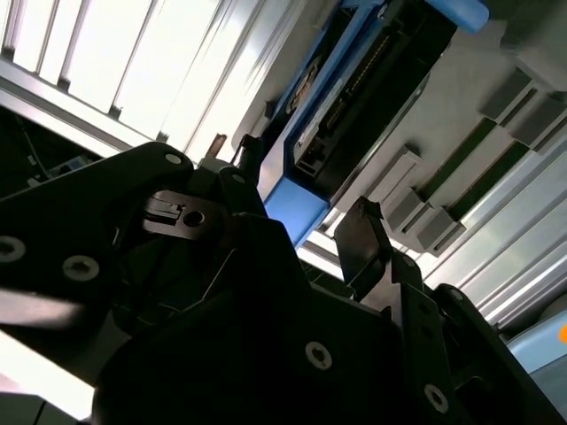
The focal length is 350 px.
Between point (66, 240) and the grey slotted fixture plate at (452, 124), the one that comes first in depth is point (66, 240).
